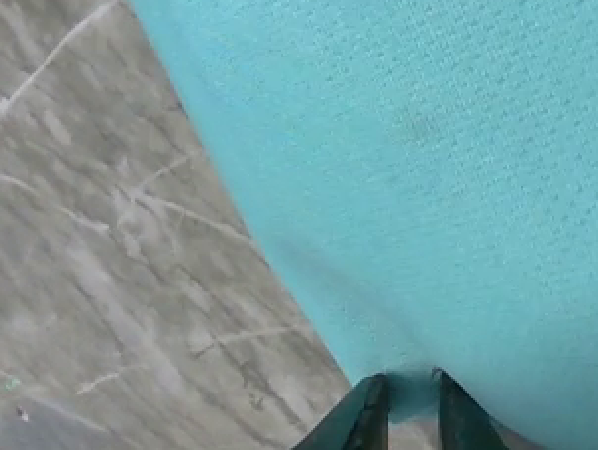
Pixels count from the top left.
* **depth at the surface at (x=286, y=213):** 14.2 centimeters
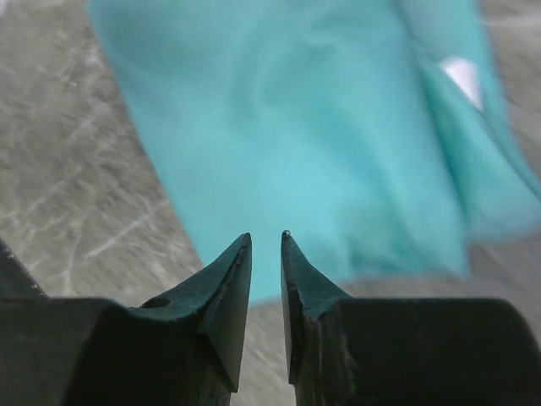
* **depth at the surface at (x=415, y=123):** 16.3 centimeters
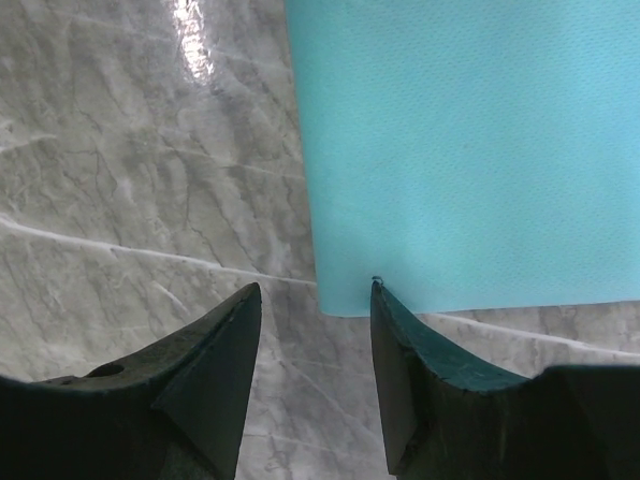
* **depth at the surface at (x=141, y=116):** 15.0 centimeters
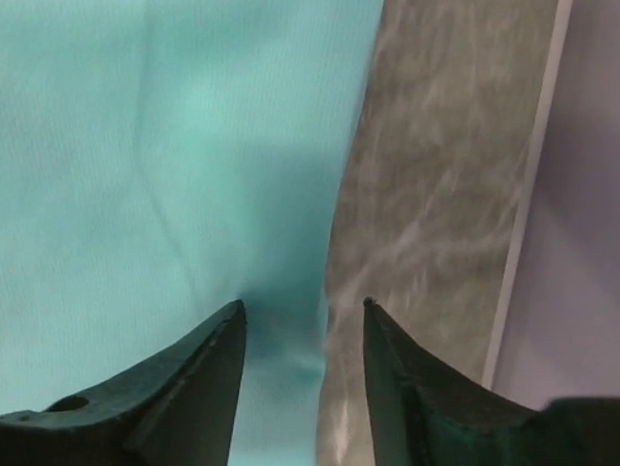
* **depth at the surface at (x=361, y=222):** 16.2 centimeters
